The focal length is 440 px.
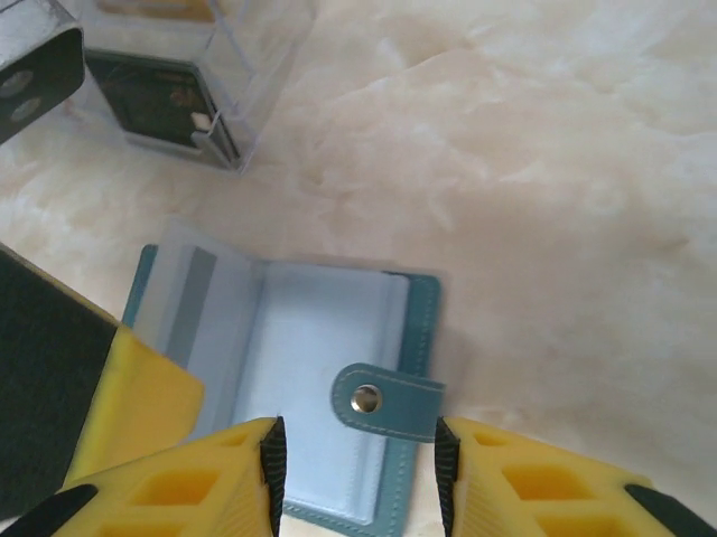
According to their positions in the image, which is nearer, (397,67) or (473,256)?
(473,256)

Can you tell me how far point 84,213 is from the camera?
0.883 ft

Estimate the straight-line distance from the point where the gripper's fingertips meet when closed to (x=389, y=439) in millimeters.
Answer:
78

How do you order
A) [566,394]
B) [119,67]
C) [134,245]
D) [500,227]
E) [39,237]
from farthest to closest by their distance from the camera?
[39,237] → [134,245] → [119,67] → [500,227] → [566,394]

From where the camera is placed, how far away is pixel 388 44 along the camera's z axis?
0.750ft

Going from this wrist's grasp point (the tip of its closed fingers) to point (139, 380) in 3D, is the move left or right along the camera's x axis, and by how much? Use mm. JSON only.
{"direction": "left", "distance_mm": 49}

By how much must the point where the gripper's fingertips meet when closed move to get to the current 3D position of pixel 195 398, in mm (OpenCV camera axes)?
(-45, -1, 25)

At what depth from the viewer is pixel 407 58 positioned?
222mm

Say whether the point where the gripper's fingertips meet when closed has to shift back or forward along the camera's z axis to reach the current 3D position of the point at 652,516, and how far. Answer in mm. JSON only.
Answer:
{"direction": "back", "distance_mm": 37}

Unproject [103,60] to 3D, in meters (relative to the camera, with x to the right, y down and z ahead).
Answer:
(-0.129, -0.108, 0.221)

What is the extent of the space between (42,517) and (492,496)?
6.0cm

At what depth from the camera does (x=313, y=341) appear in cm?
18.6

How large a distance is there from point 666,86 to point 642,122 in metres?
0.018

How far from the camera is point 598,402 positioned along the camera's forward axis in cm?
15.4

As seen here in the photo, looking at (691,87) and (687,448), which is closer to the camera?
(687,448)

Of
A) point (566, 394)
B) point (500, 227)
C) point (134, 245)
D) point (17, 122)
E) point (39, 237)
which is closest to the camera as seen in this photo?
point (17, 122)

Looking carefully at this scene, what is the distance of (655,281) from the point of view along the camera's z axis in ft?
0.521

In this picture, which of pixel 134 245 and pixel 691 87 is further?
pixel 134 245

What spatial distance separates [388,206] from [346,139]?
0.045m

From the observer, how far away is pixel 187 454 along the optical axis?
73 millimetres

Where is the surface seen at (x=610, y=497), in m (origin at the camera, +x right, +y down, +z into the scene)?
(0.035, 0.031, 0.060)

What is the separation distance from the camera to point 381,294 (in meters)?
0.183

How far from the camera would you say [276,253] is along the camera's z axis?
0.215 meters

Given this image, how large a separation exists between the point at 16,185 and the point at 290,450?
0.276 metres

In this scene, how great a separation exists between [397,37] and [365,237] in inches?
4.37

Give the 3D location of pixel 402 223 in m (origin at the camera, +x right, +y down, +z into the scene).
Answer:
(0.020, -0.022, 0.198)

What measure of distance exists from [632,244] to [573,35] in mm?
101
